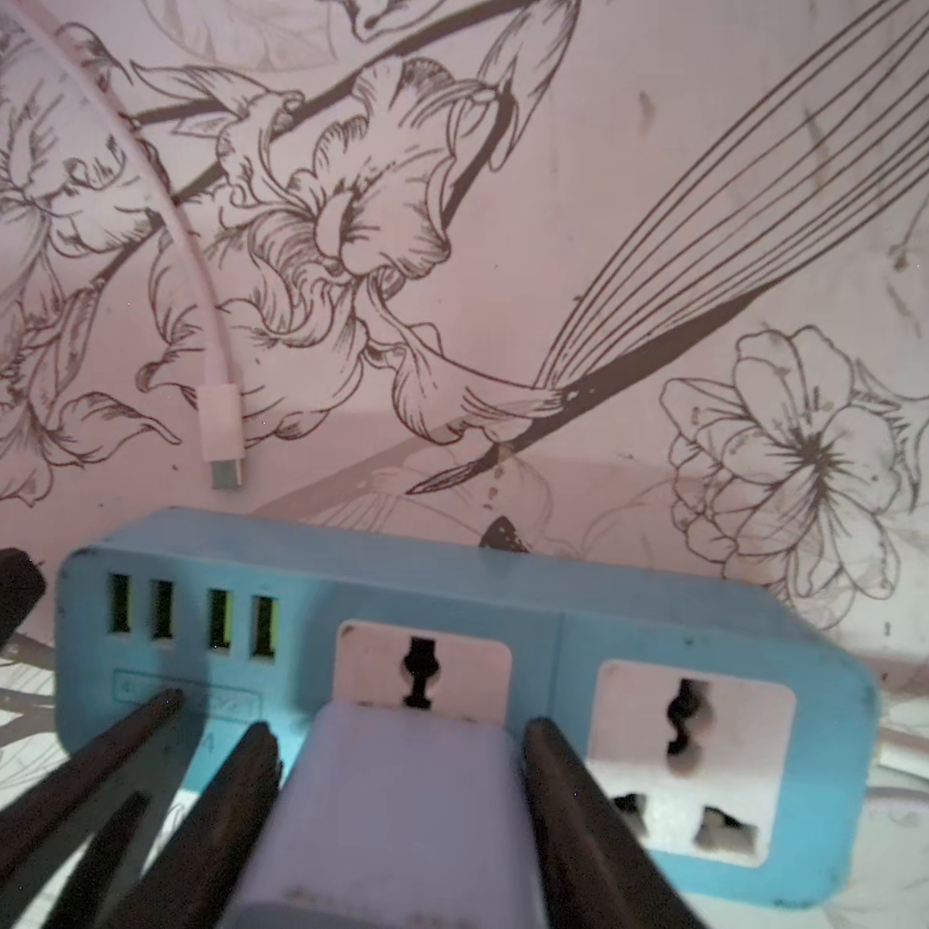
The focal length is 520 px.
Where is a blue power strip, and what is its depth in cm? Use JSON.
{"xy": [472, 579], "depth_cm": 10.8}
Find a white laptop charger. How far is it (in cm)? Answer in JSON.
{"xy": [393, 829], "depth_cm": 7.4}
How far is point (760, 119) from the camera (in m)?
0.11
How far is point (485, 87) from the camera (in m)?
0.12
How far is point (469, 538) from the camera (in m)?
0.13
